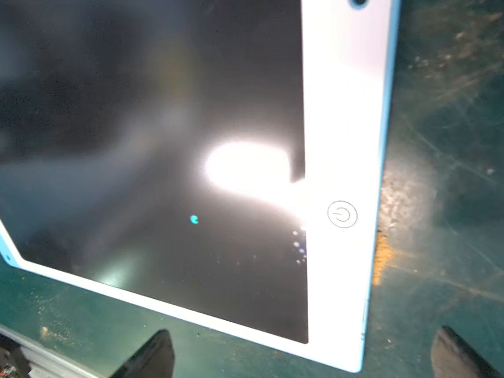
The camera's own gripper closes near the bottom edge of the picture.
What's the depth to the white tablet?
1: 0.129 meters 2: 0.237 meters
1
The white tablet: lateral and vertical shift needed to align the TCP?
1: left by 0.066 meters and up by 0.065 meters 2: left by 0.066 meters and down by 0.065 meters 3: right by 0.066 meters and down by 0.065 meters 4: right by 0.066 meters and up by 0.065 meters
1
